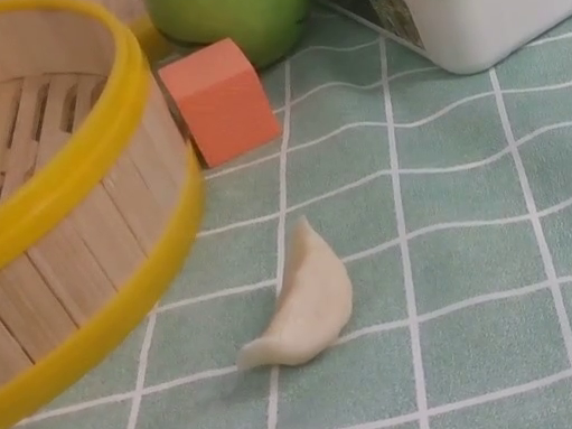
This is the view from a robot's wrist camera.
**Question:** distance from the cream dumpling at (x=306, y=302) to the point at (x=301, y=94)?
**Answer:** 0.165 m

**Question:** distance from the point at (x=526, y=57) to the point at (x=119, y=211)?
**Answer:** 0.184 m

**Question:** distance from the point at (x=533, y=338) to the point at (x=231, y=204)?
**Answer:** 0.161 m

**Question:** distance from the point at (x=109, y=151) to the point at (x=478, y=330)?
**Answer:** 0.143 m

**Question:** Distance of the cream dumpling at (x=306, y=302) from the lens?
**Answer:** 0.328 m

**Question:** depth of the point at (x=109, y=151)
**Answer:** 0.367 m

